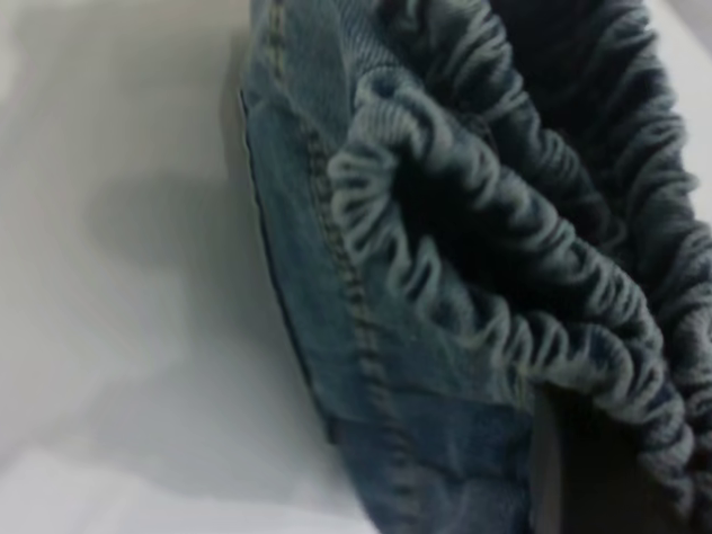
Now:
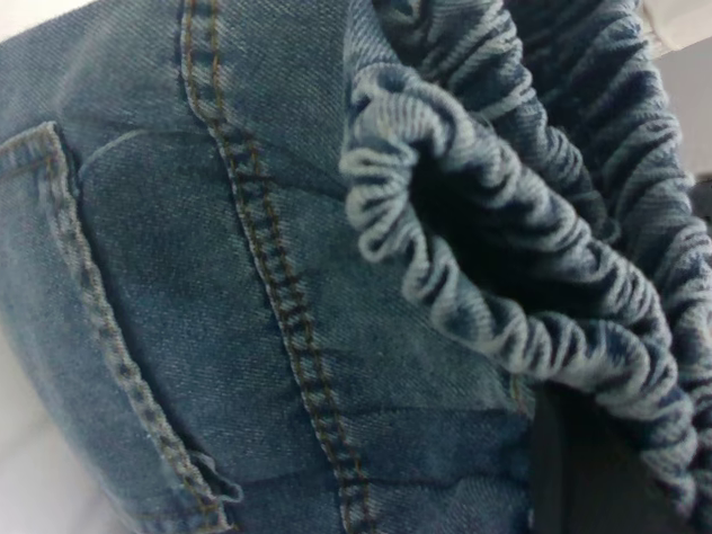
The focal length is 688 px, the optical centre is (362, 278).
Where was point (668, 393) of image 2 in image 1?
moved
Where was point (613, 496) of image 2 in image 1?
on the gripper
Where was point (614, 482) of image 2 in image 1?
on the gripper
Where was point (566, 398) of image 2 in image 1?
on the gripper
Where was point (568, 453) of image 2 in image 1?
on the gripper
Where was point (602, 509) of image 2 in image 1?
on the gripper
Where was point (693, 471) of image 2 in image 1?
on the gripper
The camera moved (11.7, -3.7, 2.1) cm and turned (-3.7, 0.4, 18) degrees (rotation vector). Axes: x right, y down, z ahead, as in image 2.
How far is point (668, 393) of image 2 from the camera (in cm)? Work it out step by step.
Same point in image 1: it moved, so can't triangulate
Depth by eye ≈ 11.5 cm
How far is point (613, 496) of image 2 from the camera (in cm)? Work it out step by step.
Same point in image 1: it moves with the camera, so can't triangulate
Depth by eye ≈ 9.0 cm
